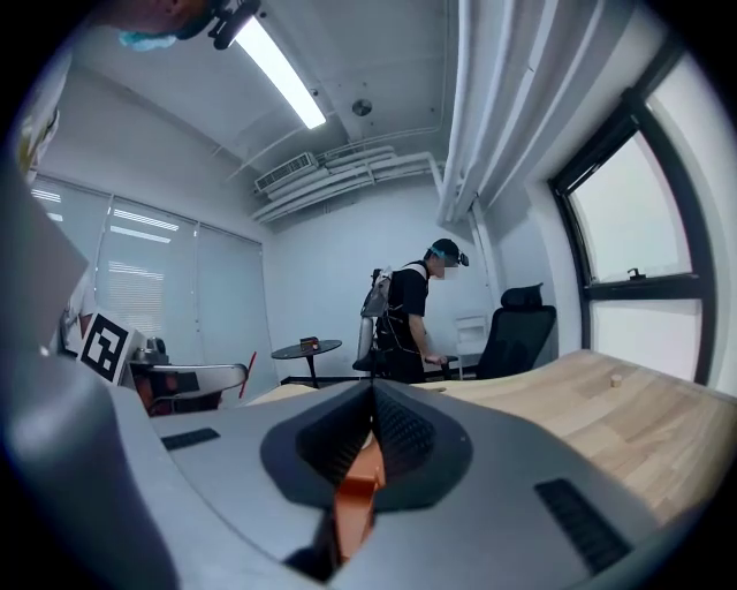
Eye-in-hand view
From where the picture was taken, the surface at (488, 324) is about 1.784 m away.
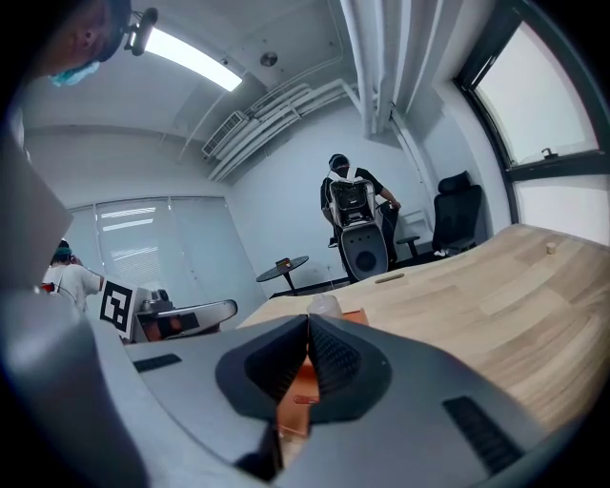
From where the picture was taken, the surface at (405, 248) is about 1.799 m away.
